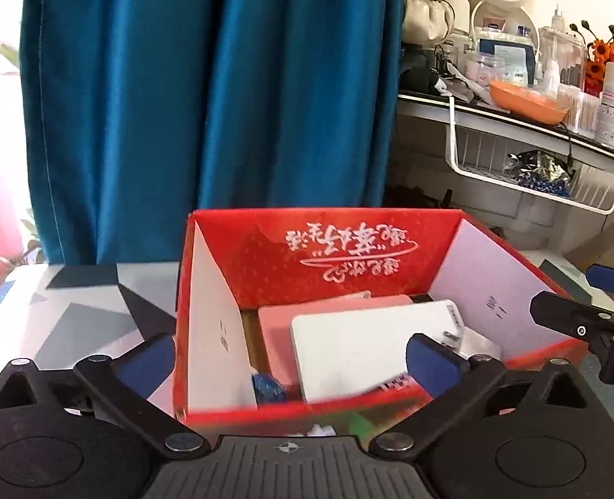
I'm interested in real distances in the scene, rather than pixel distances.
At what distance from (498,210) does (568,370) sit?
1.138 meters

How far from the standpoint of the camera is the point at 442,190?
1047 mm

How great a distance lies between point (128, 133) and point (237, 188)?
0.532 feet

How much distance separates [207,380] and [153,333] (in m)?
0.199

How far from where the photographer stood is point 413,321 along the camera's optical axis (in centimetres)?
32.7

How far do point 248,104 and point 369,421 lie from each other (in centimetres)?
36.0

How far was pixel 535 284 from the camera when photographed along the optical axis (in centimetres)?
28.1

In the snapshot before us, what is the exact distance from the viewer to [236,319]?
0.336 metres

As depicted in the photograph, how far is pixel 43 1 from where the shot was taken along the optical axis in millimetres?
219

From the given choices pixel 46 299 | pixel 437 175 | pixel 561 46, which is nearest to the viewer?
pixel 46 299

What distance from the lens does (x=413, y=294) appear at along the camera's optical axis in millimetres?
427

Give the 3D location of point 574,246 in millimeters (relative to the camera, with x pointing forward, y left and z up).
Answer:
(866, -816, 10)

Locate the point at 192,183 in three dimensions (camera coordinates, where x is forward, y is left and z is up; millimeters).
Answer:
(427, 142, 82)

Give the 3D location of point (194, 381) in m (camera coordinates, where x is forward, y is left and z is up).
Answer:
(0.164, 0.056, -0.066)

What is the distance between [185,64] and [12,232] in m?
0.640

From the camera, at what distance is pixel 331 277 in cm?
38.4

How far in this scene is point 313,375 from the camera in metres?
0.279

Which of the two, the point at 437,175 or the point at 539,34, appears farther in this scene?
the point at 437,175

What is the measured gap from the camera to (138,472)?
0.047 metres

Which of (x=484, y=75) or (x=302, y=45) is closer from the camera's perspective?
(x=302, y=45)

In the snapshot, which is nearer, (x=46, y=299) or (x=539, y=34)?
(x=46, y=299)

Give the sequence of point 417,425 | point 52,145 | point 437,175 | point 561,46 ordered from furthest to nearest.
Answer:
point 437,175, point 561,46, point 52,145, point 417,425

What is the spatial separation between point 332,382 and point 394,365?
5.6 centimetres
